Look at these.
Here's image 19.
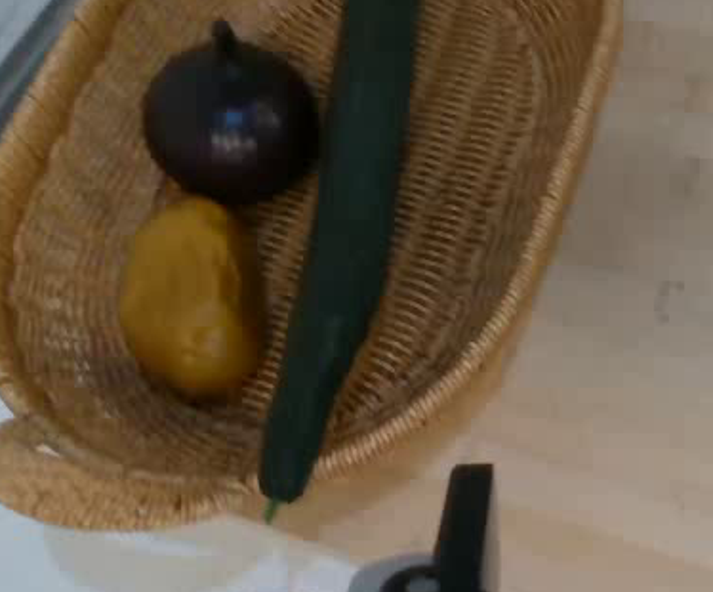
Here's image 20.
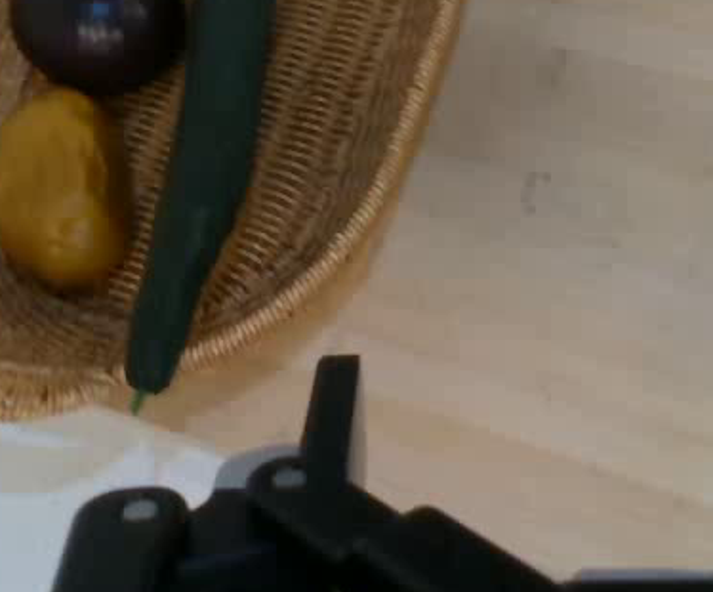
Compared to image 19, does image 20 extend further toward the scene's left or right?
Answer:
right
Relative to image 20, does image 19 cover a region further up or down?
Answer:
up
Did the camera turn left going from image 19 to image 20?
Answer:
no
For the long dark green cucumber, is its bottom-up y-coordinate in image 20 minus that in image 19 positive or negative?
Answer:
positive
